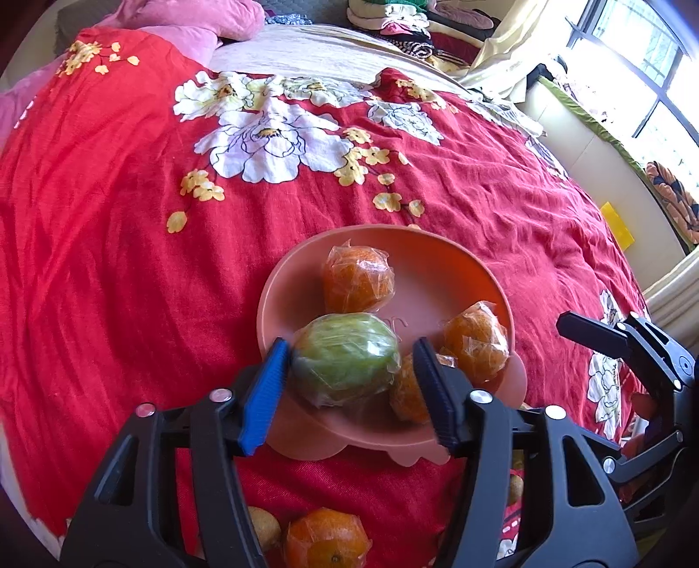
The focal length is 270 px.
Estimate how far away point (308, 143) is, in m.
0.23
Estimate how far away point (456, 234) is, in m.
0.21
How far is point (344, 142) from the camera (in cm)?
23.5
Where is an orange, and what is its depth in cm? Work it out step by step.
Position in the image: (358, 275)
Edges: (323, 280), (393, 274)
Apparent size = sqrt((393 - 323)^2 + (280 - 274)^2) = 70 px
Physical size ≈ 3.9 cm
Depth = focal length * physical size / apparent size = 270 * 3.9 / 70 = 15.0 cm
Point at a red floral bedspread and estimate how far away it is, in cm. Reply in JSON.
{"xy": [158, 182], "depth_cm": 16.9}
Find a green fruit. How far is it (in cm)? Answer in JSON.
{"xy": [345, 355], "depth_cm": 11.1}
